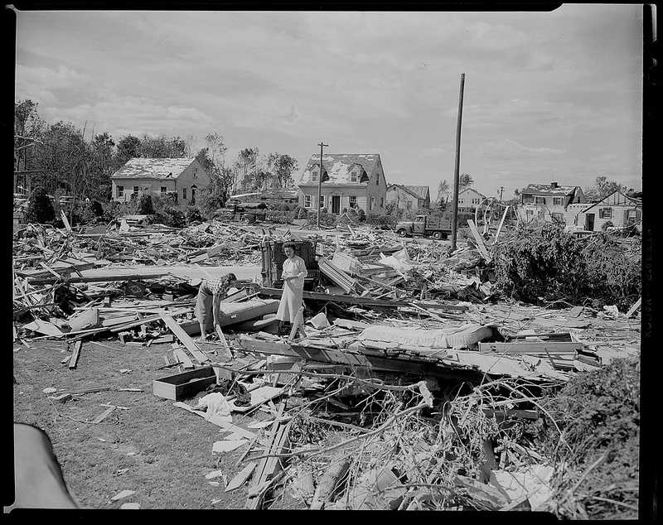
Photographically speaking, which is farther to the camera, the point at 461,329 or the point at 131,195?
the point at 131,195

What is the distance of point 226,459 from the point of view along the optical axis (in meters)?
5.89

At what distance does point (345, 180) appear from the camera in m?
50.1

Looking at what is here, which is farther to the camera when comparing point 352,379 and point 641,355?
point 352,379

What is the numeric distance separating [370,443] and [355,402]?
5.21ft

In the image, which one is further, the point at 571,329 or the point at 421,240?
the point at 421,240

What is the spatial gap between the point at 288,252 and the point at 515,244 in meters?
9.54

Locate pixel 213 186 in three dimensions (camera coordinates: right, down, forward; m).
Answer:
(-12.59, -8.09, 54.75)

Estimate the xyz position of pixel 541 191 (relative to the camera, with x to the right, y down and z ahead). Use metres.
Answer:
(26.24, -8.85, 64.12)

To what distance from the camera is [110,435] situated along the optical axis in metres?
6.45

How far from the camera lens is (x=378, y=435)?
18.4ft

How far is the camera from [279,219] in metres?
42.3

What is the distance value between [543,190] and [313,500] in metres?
66.4

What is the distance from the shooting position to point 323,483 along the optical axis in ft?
16.5

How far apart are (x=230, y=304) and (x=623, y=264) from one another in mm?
11358

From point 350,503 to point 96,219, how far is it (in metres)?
34.3

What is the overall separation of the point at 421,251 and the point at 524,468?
20051 mm

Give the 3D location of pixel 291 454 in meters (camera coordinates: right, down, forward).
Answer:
(-0.39, 1.87, 5.00)

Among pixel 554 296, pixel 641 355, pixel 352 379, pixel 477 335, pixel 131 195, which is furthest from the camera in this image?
pixel 131 195

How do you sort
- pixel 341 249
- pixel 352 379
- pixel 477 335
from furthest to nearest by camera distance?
pixel 341 249
pixel 477 335
pixel 352 379

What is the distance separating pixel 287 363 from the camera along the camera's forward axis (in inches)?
275

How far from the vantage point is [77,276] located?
49.7 feet

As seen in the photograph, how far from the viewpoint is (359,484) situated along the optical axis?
4.98 metres
